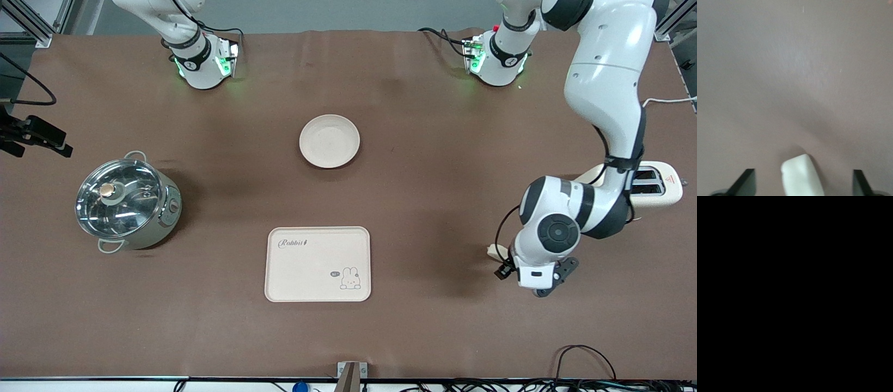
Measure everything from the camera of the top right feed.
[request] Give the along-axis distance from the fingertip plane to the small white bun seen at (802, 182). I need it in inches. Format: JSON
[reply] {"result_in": 1.6}
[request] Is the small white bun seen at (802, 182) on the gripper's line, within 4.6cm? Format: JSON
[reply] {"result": true}
